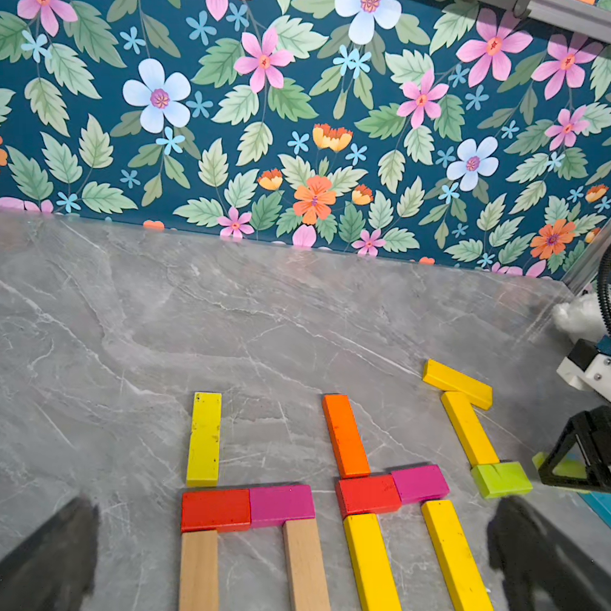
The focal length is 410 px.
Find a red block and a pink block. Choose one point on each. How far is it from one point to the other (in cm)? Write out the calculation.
Red block: pixel (211, 509), depth ≈ 35.8 cm
Pink block: pixel (280, 504), depth ≈ 37.7 cm
Difference in the image plane ≈ 6.0 cm
Depth difference = 37.7 - 35.8 = 1.9 cm
Distance = √(difference in the image plane² + depth difference²) = √(6.0² + 1.9²) = 6.3 cm
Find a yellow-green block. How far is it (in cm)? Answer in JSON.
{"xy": [454, 554], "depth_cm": 38.4}
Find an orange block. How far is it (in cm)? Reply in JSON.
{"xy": [337, 406], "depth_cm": 47.0}
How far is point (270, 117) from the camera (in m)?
0.577
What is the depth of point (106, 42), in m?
0.497
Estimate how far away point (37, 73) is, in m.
0.507
